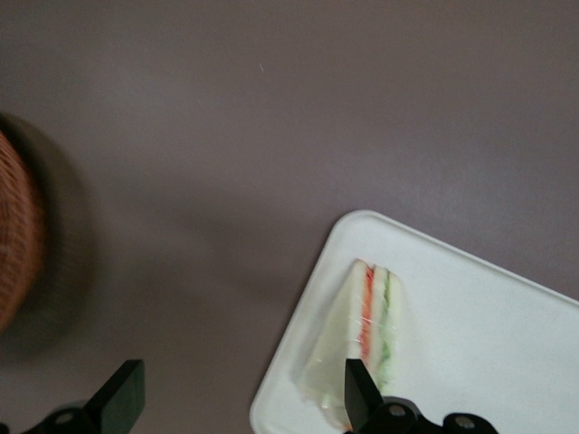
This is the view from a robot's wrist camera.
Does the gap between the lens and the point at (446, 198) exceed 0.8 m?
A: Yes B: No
B
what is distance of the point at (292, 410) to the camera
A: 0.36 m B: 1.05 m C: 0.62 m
A
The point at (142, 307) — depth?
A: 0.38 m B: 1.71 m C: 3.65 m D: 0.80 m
A
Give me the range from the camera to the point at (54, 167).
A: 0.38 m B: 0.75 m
A
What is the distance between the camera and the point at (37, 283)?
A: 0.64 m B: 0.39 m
B
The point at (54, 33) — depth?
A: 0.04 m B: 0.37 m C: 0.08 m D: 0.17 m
B
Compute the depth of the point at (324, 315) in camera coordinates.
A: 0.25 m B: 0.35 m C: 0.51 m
B
